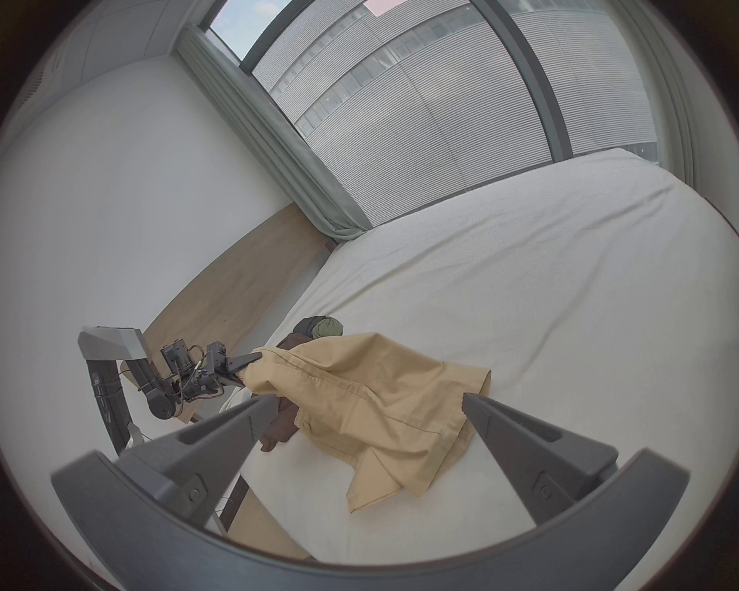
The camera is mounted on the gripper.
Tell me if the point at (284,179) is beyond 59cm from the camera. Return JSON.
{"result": true}

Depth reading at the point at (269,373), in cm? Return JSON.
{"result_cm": 32}

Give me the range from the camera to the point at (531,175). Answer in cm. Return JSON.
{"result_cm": 69}

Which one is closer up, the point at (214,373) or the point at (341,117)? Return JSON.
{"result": "point at (214,373)"}

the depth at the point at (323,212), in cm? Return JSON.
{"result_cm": 130}

